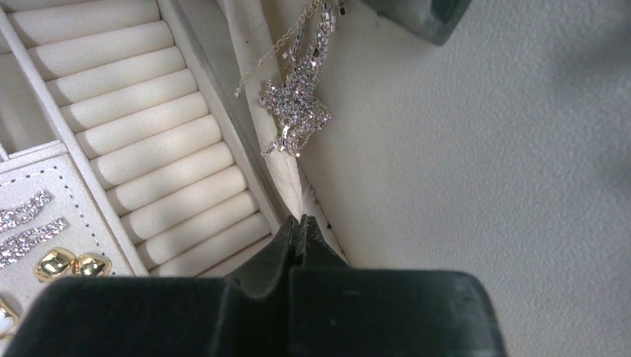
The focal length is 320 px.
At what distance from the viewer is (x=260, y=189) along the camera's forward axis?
0.536ft

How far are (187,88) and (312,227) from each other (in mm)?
94

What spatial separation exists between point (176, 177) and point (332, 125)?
0.256 feet

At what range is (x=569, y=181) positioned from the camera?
3.07 inches

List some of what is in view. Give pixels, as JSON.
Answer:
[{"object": "ring rolls", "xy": [149, 142]}, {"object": "thin chain", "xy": [294, 111]}]

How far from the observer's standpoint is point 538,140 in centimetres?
8.0

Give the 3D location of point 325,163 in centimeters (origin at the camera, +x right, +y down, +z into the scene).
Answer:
(0.4, -0.8, 14.5)

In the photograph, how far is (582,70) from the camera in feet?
0.227

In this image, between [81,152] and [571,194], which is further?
[81,152]

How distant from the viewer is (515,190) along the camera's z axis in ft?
0.289

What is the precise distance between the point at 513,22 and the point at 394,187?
6.3 cm

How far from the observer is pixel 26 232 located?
0.122 meters

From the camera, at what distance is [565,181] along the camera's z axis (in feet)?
0.258

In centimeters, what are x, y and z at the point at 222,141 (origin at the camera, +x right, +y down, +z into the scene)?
(-4.7, -2.0, 16.0)

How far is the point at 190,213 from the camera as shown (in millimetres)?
152

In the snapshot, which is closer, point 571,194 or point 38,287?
point 571,194

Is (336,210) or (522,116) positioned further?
(336,210)
